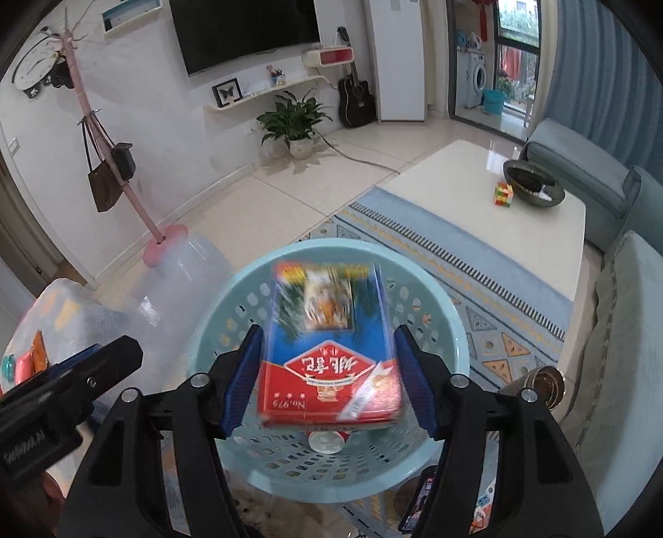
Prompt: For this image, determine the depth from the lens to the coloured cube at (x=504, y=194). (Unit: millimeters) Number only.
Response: 631

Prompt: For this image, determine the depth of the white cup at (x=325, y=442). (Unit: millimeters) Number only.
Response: 281

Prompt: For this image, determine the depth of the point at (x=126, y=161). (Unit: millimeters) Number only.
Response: 939

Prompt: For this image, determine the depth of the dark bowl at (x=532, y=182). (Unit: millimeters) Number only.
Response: 656

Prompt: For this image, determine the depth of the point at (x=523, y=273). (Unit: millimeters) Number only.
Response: 499

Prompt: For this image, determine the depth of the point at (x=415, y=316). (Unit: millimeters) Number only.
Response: 259

